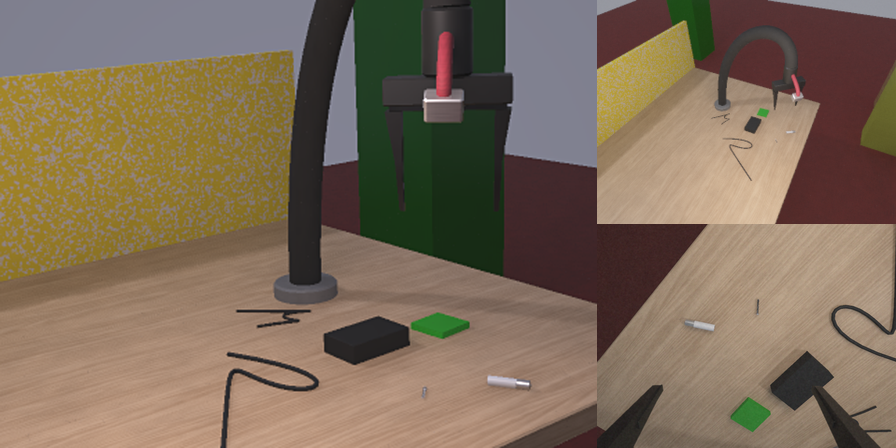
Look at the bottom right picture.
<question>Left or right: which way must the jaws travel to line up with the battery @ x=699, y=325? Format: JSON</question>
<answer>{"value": "left"}</answer>
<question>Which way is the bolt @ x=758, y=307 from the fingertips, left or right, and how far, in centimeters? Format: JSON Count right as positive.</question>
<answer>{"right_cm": 2.8}</answer>
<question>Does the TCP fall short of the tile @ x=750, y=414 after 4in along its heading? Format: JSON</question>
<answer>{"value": true}</answer>
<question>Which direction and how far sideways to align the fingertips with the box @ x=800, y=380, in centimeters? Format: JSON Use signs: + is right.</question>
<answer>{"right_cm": 9.6}</answer>
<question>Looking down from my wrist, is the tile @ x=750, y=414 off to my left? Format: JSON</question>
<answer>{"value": false}</answer>
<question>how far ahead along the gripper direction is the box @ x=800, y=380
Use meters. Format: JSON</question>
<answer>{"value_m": 0.171}</answer>
